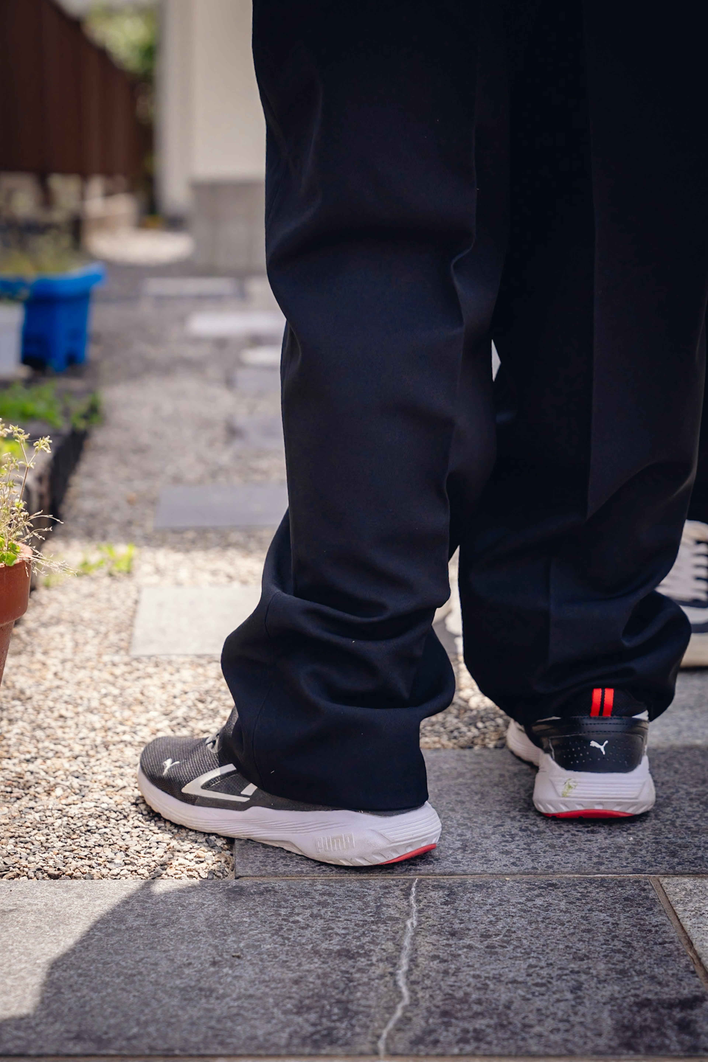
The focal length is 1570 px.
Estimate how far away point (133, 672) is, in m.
1.788
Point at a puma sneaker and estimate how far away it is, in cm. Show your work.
Position in the image: (272, 818)
Edge pixels: (138, 771), (433, 848)
Span in the image = √((433 − 138)² + (848 − 771)²) = 305 px
Physical span ≈ 27.1 cm
Depth = focal length × physical span ÷ span in the image = 1570 × 27.1 ÷ 305 = 139.5 cm
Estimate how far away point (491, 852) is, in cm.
139.2
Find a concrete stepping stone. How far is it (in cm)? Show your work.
Position in the image: (221, 506)
Edge pixels: (156, 510), (287, 502)
Span in the image = √((287 − 156)² + (510 − 502)²) = 131 px
Physical span ≈ 21.1 cm
Depth = focal length × physical span ÷ span in the image = 1570 × 21.1 ÷ 131 = 252.9 cm
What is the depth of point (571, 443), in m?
1.409
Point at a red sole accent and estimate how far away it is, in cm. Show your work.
Position in the image: (589, 813)
Edge pixels: (545, 813), (632, 813)
Span in the image = 632 − 545 = 87 px
Physical span ≈ 8.0 cm
Depth = focal length × physical span ÷ span in the image = 1570 × 8.0 ÷ 87 = 144.4 cm
